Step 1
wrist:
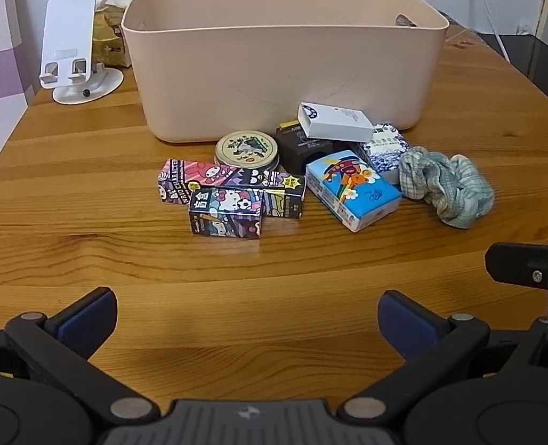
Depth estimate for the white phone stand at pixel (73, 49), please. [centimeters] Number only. 38.0
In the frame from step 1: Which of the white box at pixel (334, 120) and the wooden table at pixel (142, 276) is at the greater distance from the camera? white box
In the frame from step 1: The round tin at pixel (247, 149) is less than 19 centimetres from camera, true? no
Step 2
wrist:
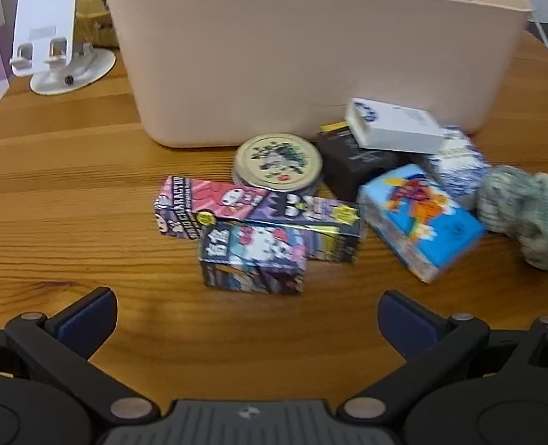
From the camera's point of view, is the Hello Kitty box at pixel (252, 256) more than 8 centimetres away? yes
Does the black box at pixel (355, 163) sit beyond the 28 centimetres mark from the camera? no
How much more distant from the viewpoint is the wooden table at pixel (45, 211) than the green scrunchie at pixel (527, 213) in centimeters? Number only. 4.5
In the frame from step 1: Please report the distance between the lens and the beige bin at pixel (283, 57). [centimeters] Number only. 29.0
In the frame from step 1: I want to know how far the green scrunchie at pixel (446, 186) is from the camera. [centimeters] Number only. 27.0
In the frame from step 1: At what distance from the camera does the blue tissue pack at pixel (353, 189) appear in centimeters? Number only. 29.3
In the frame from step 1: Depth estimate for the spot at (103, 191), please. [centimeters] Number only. 31.8
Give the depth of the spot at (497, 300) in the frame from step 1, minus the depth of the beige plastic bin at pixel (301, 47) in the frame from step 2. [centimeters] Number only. 4.8
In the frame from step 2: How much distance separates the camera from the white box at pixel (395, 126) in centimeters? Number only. 22.5
